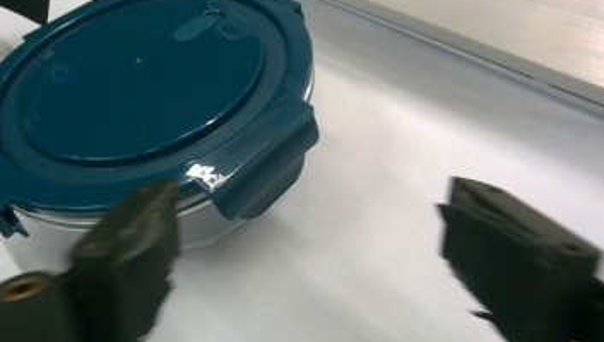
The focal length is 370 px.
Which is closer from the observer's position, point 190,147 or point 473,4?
point 190,147

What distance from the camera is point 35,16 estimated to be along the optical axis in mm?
259

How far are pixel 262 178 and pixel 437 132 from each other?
127 millimetres

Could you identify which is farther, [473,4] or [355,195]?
[473,4]

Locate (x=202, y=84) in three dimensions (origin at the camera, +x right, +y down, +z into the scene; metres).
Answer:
(-0.040, -0.035, 0.149)

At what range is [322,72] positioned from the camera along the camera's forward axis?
0.833ft

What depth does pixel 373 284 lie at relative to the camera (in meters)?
0.166

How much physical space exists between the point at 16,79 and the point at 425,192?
203 millimetres

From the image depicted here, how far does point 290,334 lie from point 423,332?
0.055 meters

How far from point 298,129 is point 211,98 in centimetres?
3.8

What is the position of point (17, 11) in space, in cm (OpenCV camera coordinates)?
(-20.3, -11.5, 25.5)

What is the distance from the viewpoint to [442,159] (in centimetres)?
20.5

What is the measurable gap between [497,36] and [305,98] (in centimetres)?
16.6

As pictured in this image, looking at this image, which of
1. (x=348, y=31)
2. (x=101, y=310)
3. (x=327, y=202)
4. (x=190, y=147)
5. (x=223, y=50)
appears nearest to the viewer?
(x=101, y=310)

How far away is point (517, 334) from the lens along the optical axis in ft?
0.243

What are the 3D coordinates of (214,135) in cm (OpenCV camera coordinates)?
(-3.2, -1.3, 13.6)

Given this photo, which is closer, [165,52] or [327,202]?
[165,52]

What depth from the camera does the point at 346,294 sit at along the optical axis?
16.4cm

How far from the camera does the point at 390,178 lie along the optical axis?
19.9 centimetres

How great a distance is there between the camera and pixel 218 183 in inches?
4.69

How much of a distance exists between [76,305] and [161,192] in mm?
30

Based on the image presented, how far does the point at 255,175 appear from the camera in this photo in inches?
5.06

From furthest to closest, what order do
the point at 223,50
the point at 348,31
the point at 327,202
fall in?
the point at 348,31, the point at 327,202, the point at 223,50
